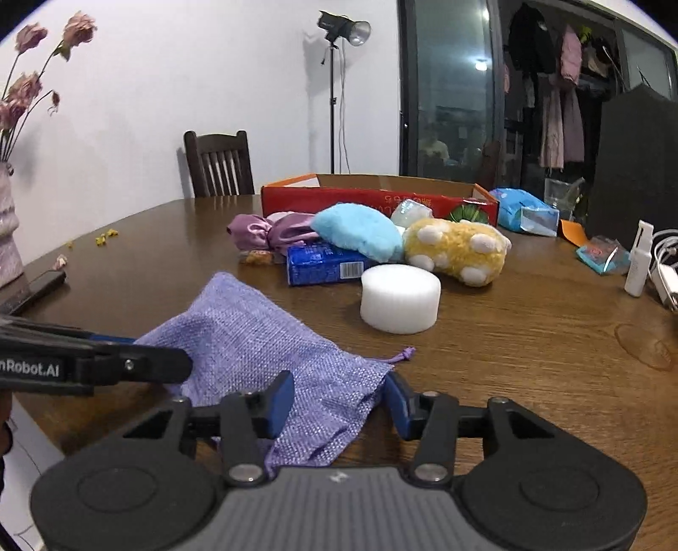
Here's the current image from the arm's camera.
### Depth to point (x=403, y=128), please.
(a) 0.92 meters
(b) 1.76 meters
(b) 1.76 meters

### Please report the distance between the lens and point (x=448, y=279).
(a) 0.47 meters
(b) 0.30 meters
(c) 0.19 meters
(b) 0.30 meters

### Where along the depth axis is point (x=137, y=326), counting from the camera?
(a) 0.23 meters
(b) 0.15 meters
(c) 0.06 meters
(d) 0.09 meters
(a) 0.23 meters

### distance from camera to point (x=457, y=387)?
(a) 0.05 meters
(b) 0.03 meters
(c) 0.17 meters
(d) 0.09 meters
(c) 0.17 meters

